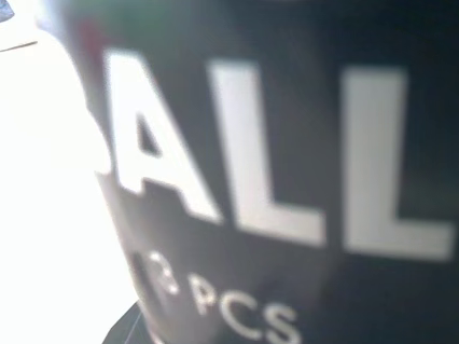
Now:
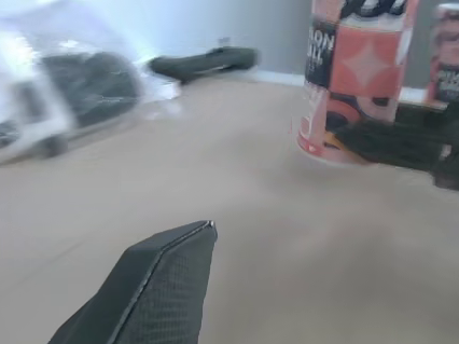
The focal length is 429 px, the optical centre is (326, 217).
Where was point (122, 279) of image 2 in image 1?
on the gripper
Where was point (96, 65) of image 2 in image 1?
out of view
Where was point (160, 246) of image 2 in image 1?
on the gripper
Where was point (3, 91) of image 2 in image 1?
out of view
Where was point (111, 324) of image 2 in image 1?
on the gripper
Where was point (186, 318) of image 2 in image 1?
on the gripper
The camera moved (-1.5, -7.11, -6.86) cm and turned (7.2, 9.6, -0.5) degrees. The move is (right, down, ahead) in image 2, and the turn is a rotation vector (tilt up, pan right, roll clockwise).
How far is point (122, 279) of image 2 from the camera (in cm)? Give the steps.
Match in image 1: it moves with the camera, so can't triangulate
Depth ~ 6.6 cm
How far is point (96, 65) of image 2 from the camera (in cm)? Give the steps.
Match in image 1: out of view, so can't triangulate
Depth ~ 49.9 cm
